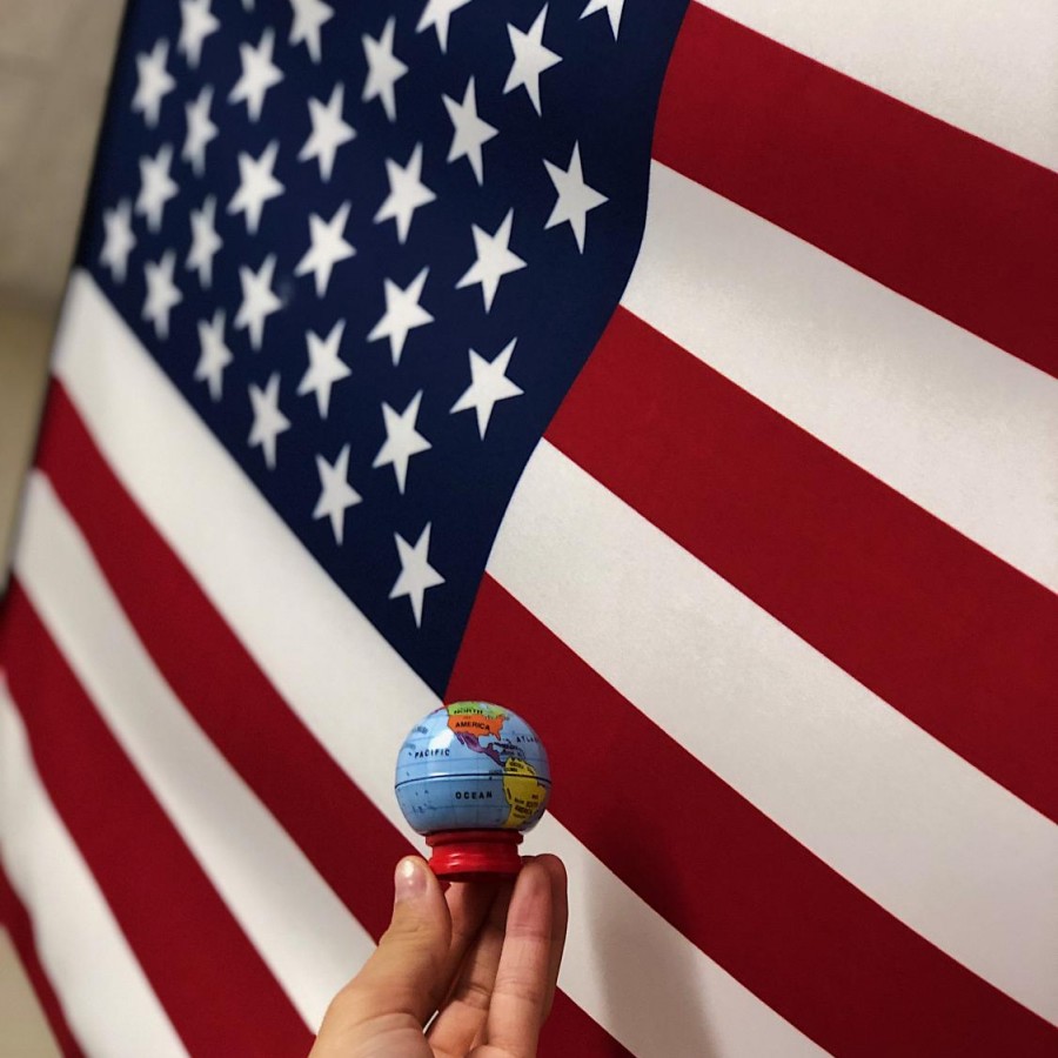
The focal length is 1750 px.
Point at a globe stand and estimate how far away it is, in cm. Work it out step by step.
Position in the image: (474, 854)
Edges: (430, 857), (517, 851)
Size in pixels = sqrt((517 - 430)^2 + (857 - 851)^2) = 87 px
Real size ≈ 2.7 cm
Distance from the camera = focal length * real size / size in pixels = 1750 * 2.7 / 87 = 54.3 cm
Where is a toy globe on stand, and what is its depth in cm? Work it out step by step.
Position in the image: (473, 787)
Edges: (470, 702), (475, 876)
Size in pixels = sqrt((475 - 470)^2 + (876 - 702)^2) = 174 px
Real size ≈ 5.4 cm
Distance from the camera = focal length * real size / size in pixels = 1750 * 5.4 / 174 = 54.3 cm
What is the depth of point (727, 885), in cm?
56.6
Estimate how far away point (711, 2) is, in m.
0.595
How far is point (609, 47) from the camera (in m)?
0.619
